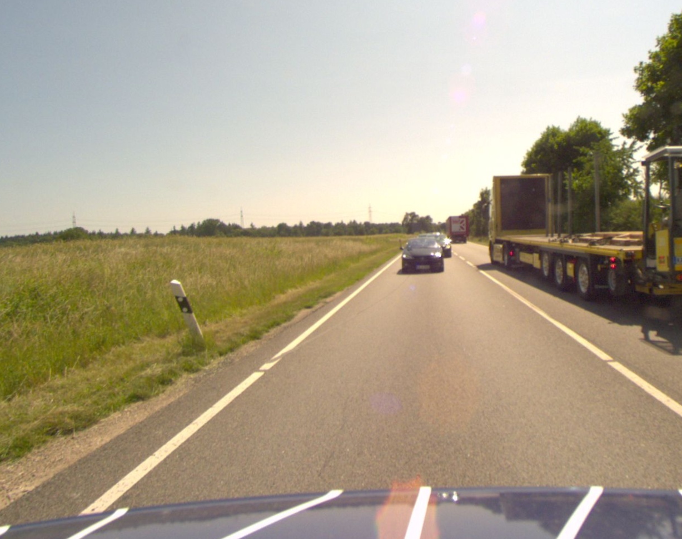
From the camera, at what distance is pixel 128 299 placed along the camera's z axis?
10.7 metres

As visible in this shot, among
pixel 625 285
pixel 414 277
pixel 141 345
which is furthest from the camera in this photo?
pixel 414 277

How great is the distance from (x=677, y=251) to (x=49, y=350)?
9.54m

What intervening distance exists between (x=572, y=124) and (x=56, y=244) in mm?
38132

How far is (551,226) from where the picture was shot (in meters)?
19.0

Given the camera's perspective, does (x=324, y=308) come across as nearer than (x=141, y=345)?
No

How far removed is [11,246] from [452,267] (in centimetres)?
2487

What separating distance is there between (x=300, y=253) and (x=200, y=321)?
17.4 metres

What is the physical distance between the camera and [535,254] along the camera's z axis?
14.9 metres

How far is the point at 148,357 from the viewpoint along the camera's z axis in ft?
26.5

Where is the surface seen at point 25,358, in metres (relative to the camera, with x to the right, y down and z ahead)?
(-3.55, 1.00, 6.71)

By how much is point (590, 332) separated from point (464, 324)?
7.07 feet

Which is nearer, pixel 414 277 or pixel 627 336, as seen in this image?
pixel 627 336

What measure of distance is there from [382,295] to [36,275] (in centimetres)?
739

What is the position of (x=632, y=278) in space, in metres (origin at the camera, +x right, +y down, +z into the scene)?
(4.78, 0.17, 7.57)

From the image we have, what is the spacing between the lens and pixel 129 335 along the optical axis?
9.19m

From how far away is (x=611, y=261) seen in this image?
8.21 m

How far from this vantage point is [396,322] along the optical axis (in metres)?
9.57

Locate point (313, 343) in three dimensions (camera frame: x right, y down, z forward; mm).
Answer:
(-326, 1132, 8195)

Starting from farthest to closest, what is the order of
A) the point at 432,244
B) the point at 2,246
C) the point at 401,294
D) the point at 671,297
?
the point at 2,246
the point at 432,244
the point at 401,294
the point at 671,297

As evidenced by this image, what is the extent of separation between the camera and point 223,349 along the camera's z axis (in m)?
7.96

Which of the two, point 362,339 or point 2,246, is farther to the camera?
point 2,246

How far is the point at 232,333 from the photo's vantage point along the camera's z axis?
937 cm
